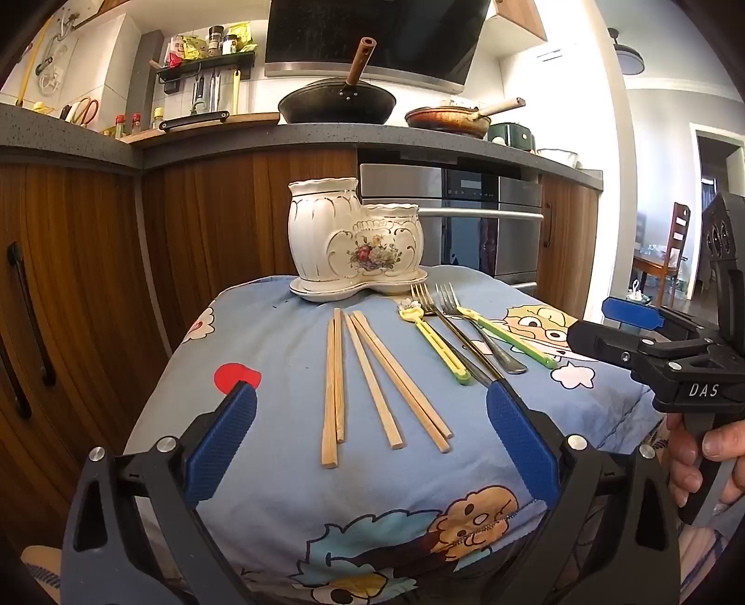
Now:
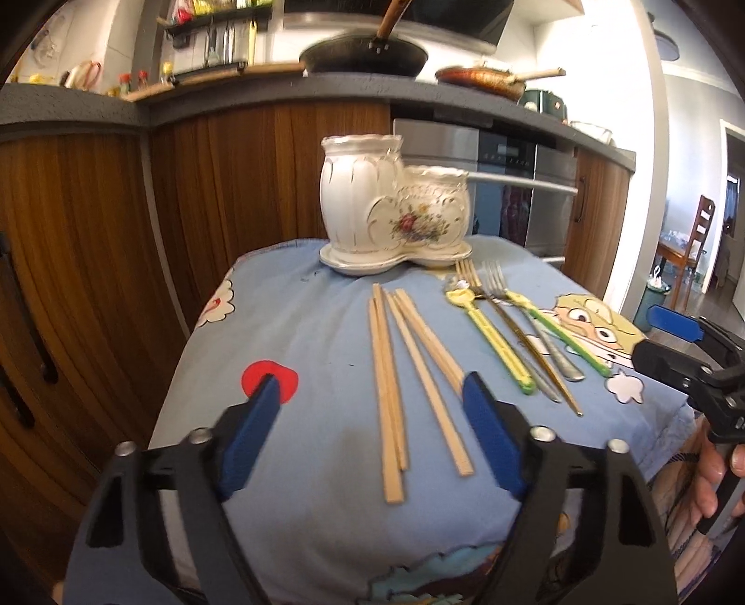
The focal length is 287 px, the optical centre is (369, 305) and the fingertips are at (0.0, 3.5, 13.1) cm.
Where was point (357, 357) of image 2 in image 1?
[313, 362]
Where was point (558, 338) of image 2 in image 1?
[504, 341]
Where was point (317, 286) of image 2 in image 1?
[286, 311]
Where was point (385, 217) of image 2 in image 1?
[342, 249]
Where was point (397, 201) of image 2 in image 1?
[353, 234]
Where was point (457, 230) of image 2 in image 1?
[409, 257]
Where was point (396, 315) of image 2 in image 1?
[351, 330]
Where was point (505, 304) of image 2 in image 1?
[455, 318]
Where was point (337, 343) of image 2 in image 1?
[297, 352]
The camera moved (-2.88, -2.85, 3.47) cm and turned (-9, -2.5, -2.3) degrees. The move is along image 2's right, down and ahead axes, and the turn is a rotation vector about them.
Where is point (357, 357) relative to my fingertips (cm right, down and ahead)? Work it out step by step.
Match in image 1: (313, 362)
Lens distortion: small
With the camera's turn undone = (313, 362) rotated by (9, 2.5, 2.3) degrees = (326, 314)
Parallax in y = 314 - 357 = -43 px
Pixels from centre = 314 - 305 = 9 px
Depth = (focal length * move down - pixels from centre * move ahead) / parallax = (287 * (-2.85) - 9 * 3.47) / (-43) = (-817.95 - 31.23) / (-43) = -849.18 / (-43) = 19.7 cm
Right of the camera = (x - centre x) * depth / focal length = (357 - 369) * 19.7 / 287 = -0.8 cm
Down from the camera = (y - centre y) * depth / focal length = (357 - 305) * 19.7 / 287 = 3.6 cm
Offset = (right, down, depth) - fingertips = (-0.8, 3.6, 19.7) - (0.0, 3.5, 13.1) = (-0.8, 0.1, 6.6) cm
If I closed now, would that point be between the fingertips? no
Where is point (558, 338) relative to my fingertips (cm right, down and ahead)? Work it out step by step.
Match in image 1: (504, 341)
Lens distortion: too large to triangulate
Depth by eye: about 21.5 cm
Right of the camera: about 16.9 cm
Down from the camera: about 2.9 cm
Offset = (right, down, depth) - fingertips = (16.9, 2.9, 21.5) - (0.0, 3.5, 13.1) = (16.9, -0.6, 8.4) cm
If I closed now, would that point be between the fingertips? no
